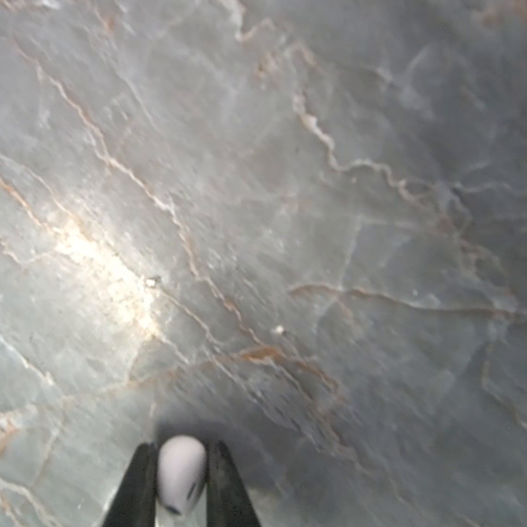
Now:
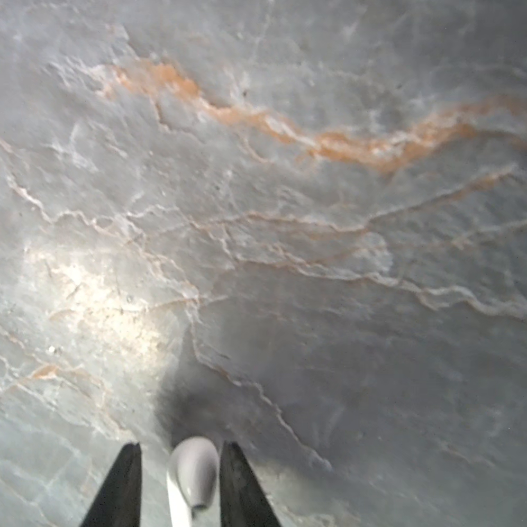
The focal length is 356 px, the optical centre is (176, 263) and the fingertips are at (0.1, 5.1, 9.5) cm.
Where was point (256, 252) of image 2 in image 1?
out of view
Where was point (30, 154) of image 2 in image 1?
[341, 73]
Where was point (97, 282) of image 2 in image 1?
[376, 261]
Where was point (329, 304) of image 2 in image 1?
out of view
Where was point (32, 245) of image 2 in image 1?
[299, 193]
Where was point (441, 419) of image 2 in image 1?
out of view
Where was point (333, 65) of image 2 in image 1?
out of view
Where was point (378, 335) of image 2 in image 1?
out of view
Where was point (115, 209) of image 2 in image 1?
[439, 174]
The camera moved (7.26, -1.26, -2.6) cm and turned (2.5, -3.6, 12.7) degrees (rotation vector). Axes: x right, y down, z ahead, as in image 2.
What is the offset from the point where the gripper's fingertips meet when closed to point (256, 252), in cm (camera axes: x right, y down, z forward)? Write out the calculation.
In image 1: out of view, so can't triangulate
Depth ≈ 9.3 cm
Right of the camera = (x − centre x) × depth ÷ focal length = (256 − 176) × 9.3 ÷ 356 = 2.1 cm
Down from the camera = (y − centre y) × depth ÷ focal length = (252 − 263) × 9.3 ÷ 356 = -0.3 cm
From the fingertips = (right, down, depth) − fingertips = (2.1, -0.3, 9.3) − (0.1, 5.1, 9.5) = (2.0, -5.4, -0.2) cm
Would the fingertips close on that exact spot? no
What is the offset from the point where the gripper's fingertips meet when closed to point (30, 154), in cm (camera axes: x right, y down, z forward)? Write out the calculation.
In image 1: (341, 73)
Lens distortion: small
Without the rotation = (341, 73) rotated by (-2.5, 3.6, -12.7) degrees = (319, 54)
Parallax in x = 319 − 30 = 289 px
Pixels from centre = 319 − 176 = 143 px
Depth = (focal length × move right − pixels from centre × move ahead) ÷ parallax = (356 × 7.26 − 143 × (-2.6)) ÷ 289 = (2584.56 − (-371.8)) ÷ 289 = 2956.36 ÷ 289 = 10.2 cm
Right of the camera ≈ -4.2 cm
Down from the camera ≈ -2.9 cm
From the fingertips = (right, down, depth) − fingertips = (-4.2, -2.9, 10.2) − (0.1, 5.1, 9.5) = (-4.3, -8.0, 0.7) cm
Would the fingertips close on that exact spot? no
